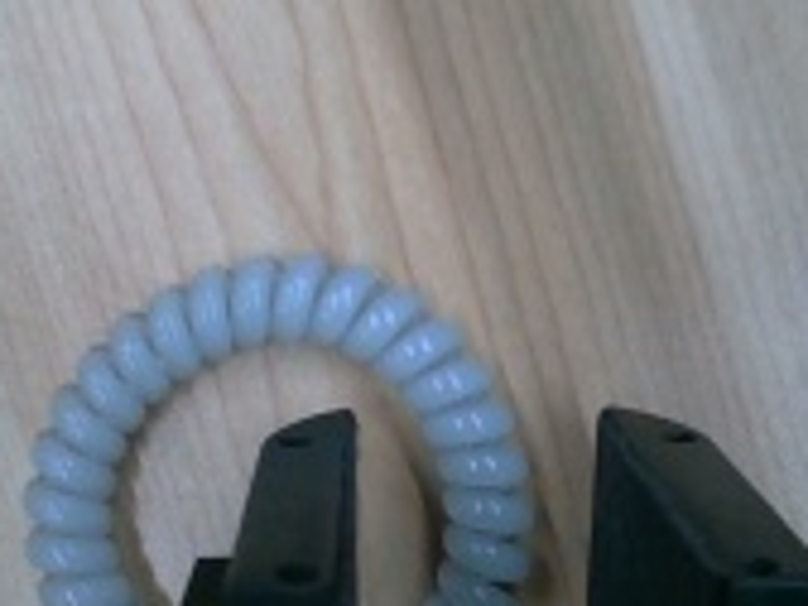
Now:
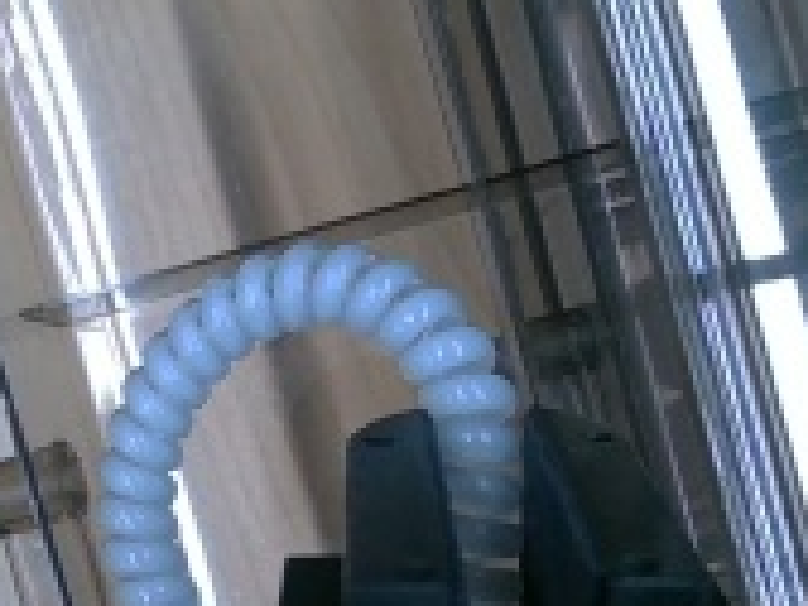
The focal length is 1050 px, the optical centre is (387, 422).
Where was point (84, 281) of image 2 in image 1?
out of view
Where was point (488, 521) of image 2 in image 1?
moved
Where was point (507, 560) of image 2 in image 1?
moved
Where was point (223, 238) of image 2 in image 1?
out of view
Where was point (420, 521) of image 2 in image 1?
on the gripper
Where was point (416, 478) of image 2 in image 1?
on the gripper
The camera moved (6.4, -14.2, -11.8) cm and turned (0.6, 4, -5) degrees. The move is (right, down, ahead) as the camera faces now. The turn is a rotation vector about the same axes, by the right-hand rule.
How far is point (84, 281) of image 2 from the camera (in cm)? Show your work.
In image 1: out of view, so can't triangulate
Depth by eye ~ 22.3 cm
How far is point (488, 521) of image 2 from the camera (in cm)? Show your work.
In image 1: it moved, so can't triangulate
Depth by eye ~ 10.3 cm
